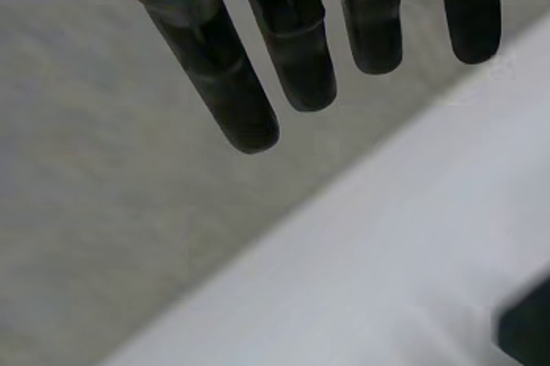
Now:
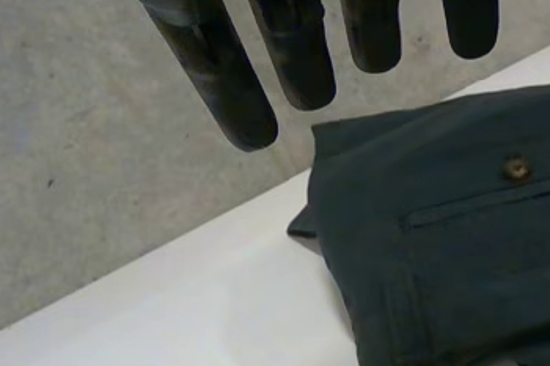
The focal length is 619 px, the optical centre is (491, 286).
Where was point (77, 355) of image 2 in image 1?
[277, 317]
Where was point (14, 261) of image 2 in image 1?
[193, 223]
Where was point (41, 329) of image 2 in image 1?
[231, 289]
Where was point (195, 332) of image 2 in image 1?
[395, 284]
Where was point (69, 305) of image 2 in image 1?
[251, 262]
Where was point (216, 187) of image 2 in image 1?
[368, 118]
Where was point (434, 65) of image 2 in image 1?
out of view
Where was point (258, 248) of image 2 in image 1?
[434, 182]
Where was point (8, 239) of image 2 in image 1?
[184, 201]
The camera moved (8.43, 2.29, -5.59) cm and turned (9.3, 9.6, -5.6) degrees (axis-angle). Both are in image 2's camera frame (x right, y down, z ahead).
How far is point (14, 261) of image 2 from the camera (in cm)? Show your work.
Match in image 1: (193, 223)
Lens distortion: too large to triangulate
Depth ≈ 57.7 cm
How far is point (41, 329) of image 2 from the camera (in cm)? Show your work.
Match in image 1: (231, 289)
Lens distortion: too large to triangulate
Depth ≈ 55.4 cm
